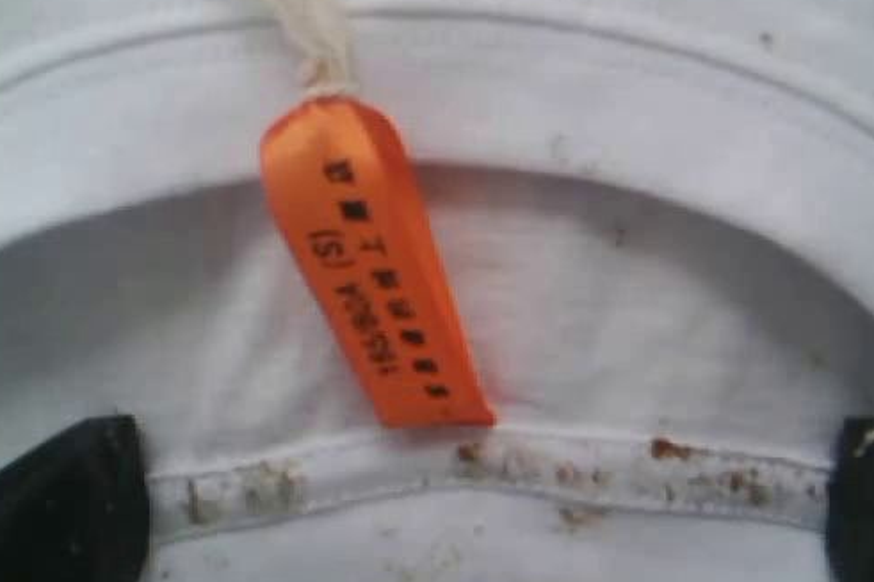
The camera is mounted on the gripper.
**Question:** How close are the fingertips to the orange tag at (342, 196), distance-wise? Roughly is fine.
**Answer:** 2 in

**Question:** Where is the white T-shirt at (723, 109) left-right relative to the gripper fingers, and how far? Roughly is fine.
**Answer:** 1 in to the right

